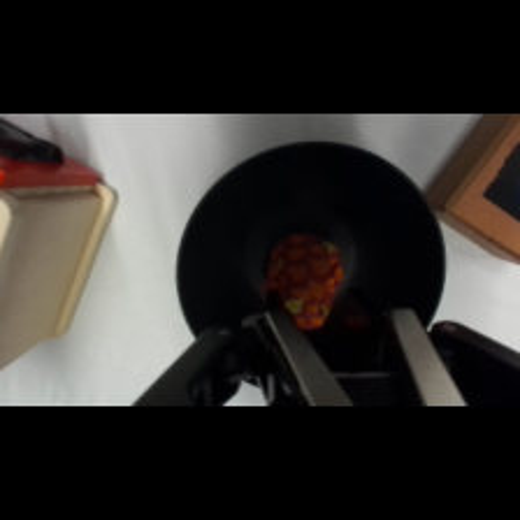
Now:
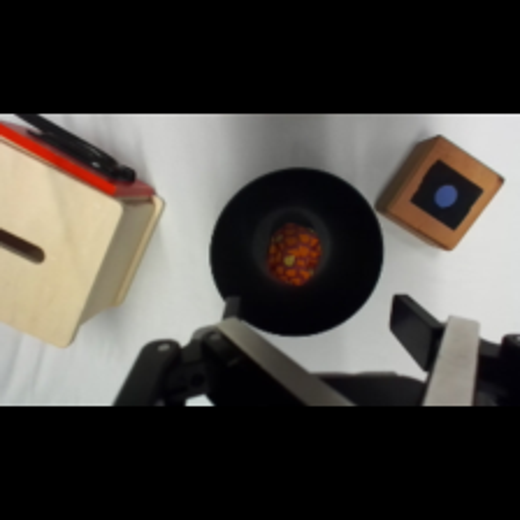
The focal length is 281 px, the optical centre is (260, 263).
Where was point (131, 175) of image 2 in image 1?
[52, 152]
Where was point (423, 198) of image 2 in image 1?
[502, 191]
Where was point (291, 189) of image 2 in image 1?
[301, 175]
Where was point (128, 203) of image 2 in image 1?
[40, 196]
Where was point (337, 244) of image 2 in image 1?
[365, 256]
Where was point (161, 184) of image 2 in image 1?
[110, 170]
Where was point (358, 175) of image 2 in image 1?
[399, 156]
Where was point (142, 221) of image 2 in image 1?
[80, 223]
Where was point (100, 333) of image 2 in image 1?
[40, 370]
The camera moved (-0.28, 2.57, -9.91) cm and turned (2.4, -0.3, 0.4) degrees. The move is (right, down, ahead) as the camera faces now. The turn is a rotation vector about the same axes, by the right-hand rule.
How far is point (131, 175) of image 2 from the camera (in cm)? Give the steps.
Match in image 1: (52, 152)
Lens distortion: small
With the camera's turn undone = (52, 152) rotated by (-2.4, 0.3, -0.4) degrees = (57, 167)
Disparity in x = 57 − 131 = -74 px
Pixels from centre = 57 − 260 = -203 px
Depth = (focal length × move right − pixels from centre × move ahead) ÷ disparity = (281 × (-0.28) − (-203) × (-9.91)) ÷ (-74) = (-78.68 − 2011.73) ÷ (-74) = -2090.41 ÷ (-74) = 28.2 cm
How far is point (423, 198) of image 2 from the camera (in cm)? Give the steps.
Match in image 1: (502, 191)
Lens distortion: small
With the camera's turn undone = (502, 191) rotated by (-2.4, 0.3, -0.4) degrees = (502, 201)
Disparity in x = 502 − 423 = 79 px
Pixels from centre = 502 − 260 = 242 px
Depth = (focal length × move right − pixels from centre × move ahead) ÷ disparity = (281 × (-0.28) − 242 × (-9.91)) ÷ 79 = (-78.68 − (-2398.22)) ÷ 79 = 2319.54 ÷ 79 = 29.4 cm
